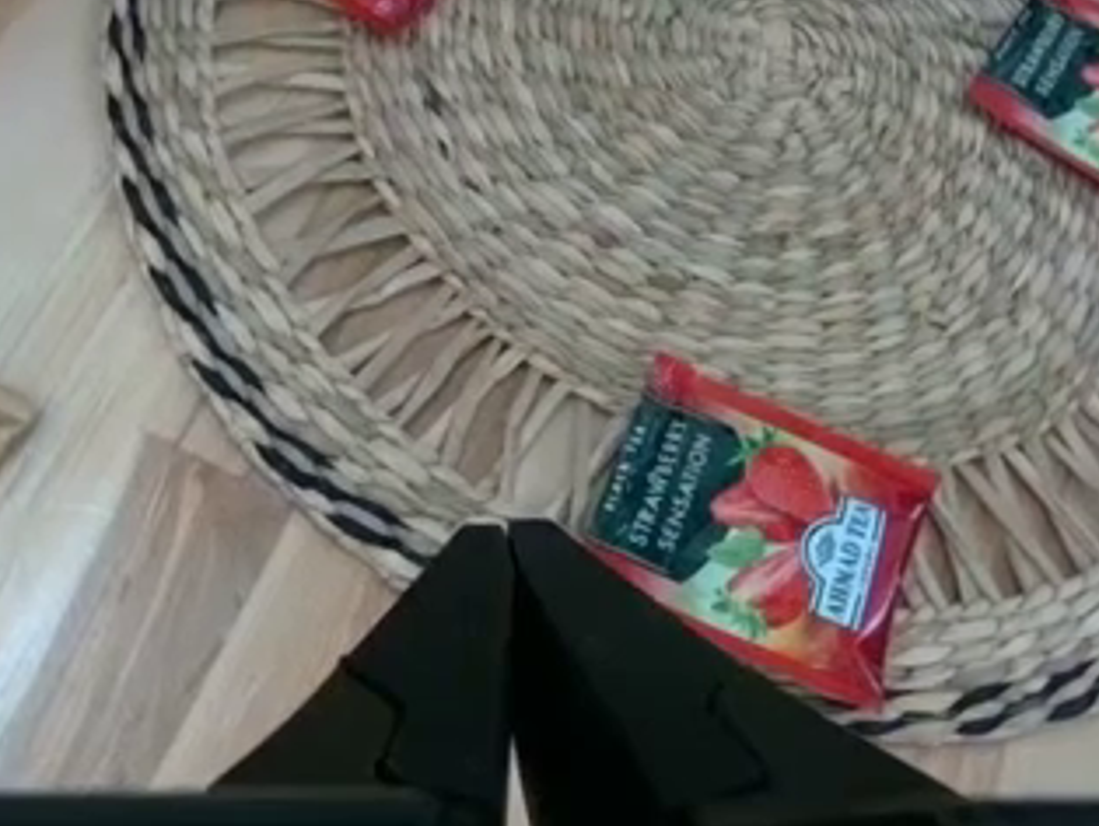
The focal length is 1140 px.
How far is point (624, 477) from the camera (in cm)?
26.6
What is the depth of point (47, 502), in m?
0.266
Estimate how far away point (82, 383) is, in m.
0.277
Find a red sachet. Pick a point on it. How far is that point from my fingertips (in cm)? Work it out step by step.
Where the fingertips would meet: at (515, 583), depth ≈ 11.0 cm
Red sachet: at (754, 519), depth ≈ 26.5 cm
Ahead = object depth - fingertip depth = 26.5 - 11.0 = 15.5 cm
Right of the fingertips ≈ 7.0 cm
Down from the fingertips ≈ 1.2 cm
Distance = √(ahead² + right² + down²) = √(15.5² + 7.0² + 1.2²) = 17.0 cm
